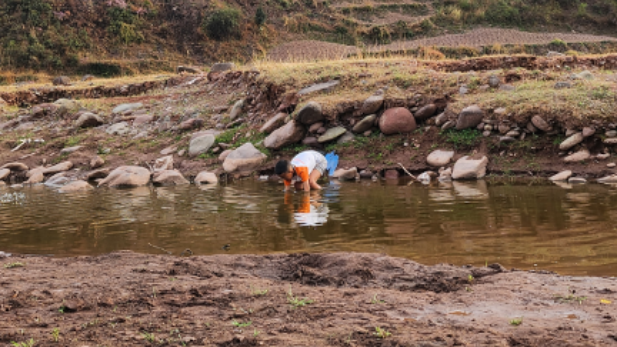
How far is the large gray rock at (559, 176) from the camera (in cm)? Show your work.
Edges: (549, 179), (571, 174)
Real size ~ 33.5 cm
Apparent size = sqrt((571 - 549)**2 + (179 - 174)**2) = 23 px
Focal length ~ 570 px
Distance = focal length * real size / apparent size = 570 * 33.5 / 23 = 830.2 cm
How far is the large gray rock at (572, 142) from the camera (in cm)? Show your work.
Edges: (559, 149), (583, 135)
Real size ~ 42.2 cm
Apparent size = sqrt((583 - 559)**2 + (149 - 135)**2) = 28 px
Distance = focal length * real size / apparent size = 570 * 42.2 / 28 = 859.1 cm
